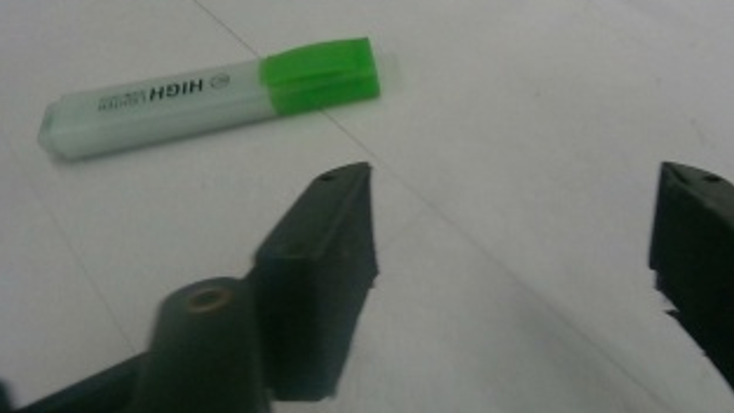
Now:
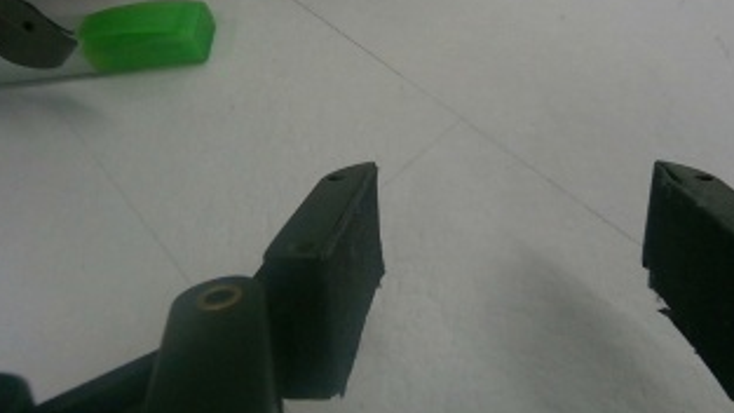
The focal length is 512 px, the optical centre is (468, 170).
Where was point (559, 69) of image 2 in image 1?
[531, 151]
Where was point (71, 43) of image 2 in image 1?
moved
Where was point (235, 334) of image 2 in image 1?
on the gripper
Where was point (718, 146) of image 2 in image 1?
hidden
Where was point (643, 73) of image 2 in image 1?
[615, 157]
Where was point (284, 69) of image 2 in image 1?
[258, 145]
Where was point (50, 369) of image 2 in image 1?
out of view
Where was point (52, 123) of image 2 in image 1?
[25, 199]
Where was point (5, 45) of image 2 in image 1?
moved
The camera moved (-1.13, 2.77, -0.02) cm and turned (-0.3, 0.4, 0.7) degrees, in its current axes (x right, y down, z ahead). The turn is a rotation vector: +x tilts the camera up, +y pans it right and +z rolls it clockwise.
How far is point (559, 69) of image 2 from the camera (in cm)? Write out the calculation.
In image 1: (531, 151)
Lens distortion: small
Without the rotation = (531, 151) rotated by (0.3, -0.4, -0.7) degrees = (527, 148)
Parallax in y = 148 - 69 = 79 px
Pixels from centre = 148 - 170 = -22 px
Depth = (focal length * move down - pixels from centre * move ahead) / parallax = (512 * 2.77 - (-22) * (-0.02)) / 79 = (1418.24 - 0.44) / 79 = 1417.8 / 79 = 17.9 cm
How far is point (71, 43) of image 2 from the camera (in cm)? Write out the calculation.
In image 1: it moved, so can't triangulate
Depth by eye: about 17.1 cm
